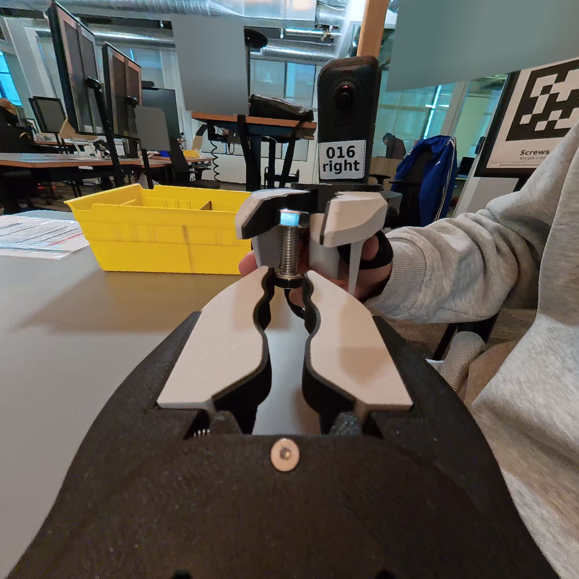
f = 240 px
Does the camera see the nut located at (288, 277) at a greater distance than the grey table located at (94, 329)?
nope

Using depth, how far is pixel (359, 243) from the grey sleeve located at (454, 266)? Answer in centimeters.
approximately 20.8 cm

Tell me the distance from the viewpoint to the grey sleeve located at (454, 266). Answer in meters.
approximately 0.268 m

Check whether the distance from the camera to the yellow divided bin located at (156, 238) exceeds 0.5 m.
nope

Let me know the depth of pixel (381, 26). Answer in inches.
approximately 80.7 in

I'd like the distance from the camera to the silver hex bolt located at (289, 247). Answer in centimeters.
approximately 12.6 cm

